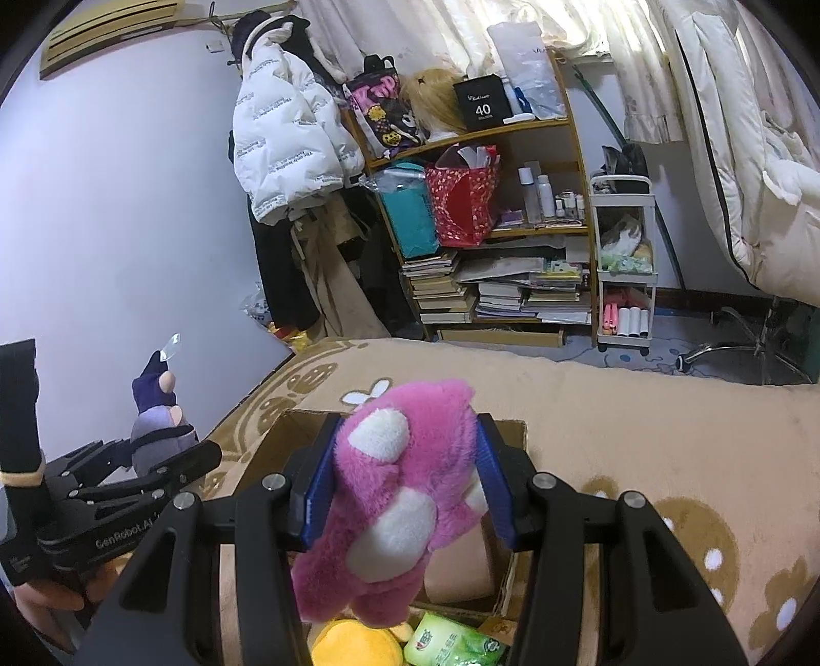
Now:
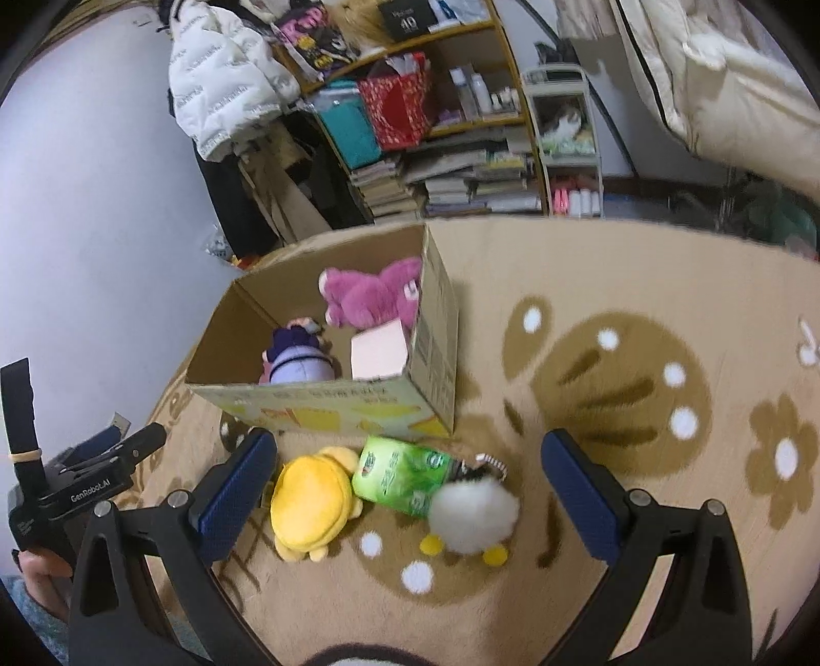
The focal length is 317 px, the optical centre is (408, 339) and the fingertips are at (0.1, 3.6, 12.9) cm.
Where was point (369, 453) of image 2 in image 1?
[426, 630]
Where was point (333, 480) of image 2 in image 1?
[386, 650]
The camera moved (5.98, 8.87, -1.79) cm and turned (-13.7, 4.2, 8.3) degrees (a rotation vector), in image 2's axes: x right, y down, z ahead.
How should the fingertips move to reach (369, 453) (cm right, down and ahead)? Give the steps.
In image 1: (426, 630)
Lens distortion: too large to triangulate
Depth by eye: about 23.7 cm
Right of the camera: about -3.1 cm
Down from the camera: about 8.9 cm
From the fingertips = (right, down, depth) - fingertips = (-3.1, 8.9, 23.7) - (0.1, 3.6, 12.9) = (-3.2, 5.3, 10.8) cm
Between the fingers? no
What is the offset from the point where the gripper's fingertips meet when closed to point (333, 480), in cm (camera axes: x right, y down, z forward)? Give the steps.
In image 1: (386, 650)
Lens distortion: too large to triangulate
Depth by eye: about 22.1 cm
Right of the camera: about -5.8 cm
Down from the camera: about 10.8 cm
From the fingertips = (right, down, depth) - fingertips = (-5.8, 10.8, 22.1) - (0.1, 3.6, 12.9) = (-5.9, 7.2, 9.2) cm
Between the fingers? no
